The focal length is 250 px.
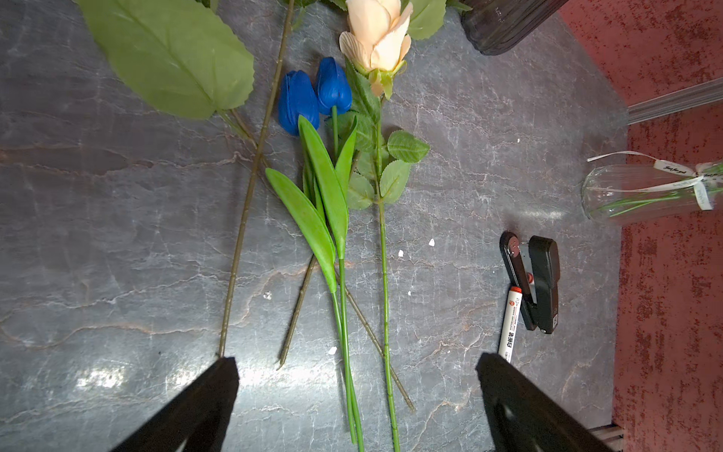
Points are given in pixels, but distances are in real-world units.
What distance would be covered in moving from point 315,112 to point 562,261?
1.640 feet

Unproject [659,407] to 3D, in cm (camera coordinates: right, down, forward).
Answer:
(63.7, 36.2, 53.6)

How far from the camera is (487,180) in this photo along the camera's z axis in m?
0.361

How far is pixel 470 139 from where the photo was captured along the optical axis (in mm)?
346

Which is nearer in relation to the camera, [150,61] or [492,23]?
[150,61]

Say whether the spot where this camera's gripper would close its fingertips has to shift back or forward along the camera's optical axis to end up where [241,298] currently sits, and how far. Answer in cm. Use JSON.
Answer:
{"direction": "forward", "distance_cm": 10.7}

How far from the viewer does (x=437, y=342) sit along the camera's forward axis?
305mm

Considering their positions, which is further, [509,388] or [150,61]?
[150,61]

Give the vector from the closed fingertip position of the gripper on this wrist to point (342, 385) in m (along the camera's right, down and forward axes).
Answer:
(-0.015, 0.093, 0.147)

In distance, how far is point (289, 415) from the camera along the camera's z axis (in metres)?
0.217

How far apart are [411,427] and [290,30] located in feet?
1.289

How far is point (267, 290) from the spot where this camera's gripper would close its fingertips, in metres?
0.139

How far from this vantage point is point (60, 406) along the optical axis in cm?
15.2

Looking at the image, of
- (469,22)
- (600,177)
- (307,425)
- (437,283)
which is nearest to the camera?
(307,425)

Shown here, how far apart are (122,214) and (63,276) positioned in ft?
0.148

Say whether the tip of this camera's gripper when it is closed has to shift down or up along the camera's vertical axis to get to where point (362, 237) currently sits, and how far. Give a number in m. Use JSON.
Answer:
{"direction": "up", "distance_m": 0.038}

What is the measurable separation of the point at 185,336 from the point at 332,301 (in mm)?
115

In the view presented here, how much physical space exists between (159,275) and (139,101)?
11.3cm

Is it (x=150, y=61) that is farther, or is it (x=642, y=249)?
(x=642, y=249)

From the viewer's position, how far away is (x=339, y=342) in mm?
240

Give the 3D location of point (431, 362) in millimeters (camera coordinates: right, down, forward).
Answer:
(86, 152, 298)

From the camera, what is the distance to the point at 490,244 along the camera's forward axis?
0.360m

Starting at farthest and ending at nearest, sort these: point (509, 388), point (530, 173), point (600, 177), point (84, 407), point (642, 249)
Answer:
1. point (642, 249)
2. point (600, 177)
3. point (530, 173)
4. point (84, 407)
5. point (509, 388)

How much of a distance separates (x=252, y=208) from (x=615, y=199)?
0.607m

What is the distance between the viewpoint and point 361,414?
252mm

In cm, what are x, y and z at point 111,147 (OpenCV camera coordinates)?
(-16.3, -4.7, 16.7)

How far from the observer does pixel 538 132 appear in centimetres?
43.3
